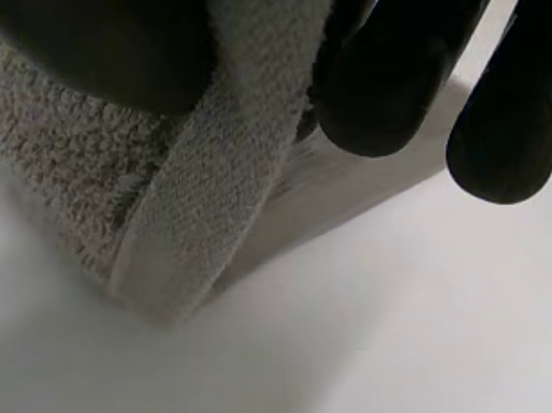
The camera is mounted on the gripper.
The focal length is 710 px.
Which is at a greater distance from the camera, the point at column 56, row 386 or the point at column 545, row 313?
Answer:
the point at column 545, row 313
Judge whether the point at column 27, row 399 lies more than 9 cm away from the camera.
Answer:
yes
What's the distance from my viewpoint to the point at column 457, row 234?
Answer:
35.4 cm
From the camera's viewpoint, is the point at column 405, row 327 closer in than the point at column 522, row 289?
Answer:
yes
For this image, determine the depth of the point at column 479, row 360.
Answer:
30.9 cm
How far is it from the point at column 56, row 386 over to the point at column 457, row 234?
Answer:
21.4 cm
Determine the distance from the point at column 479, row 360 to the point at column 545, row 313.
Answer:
6.0 cm
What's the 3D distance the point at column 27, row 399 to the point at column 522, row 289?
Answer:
24.2 cm
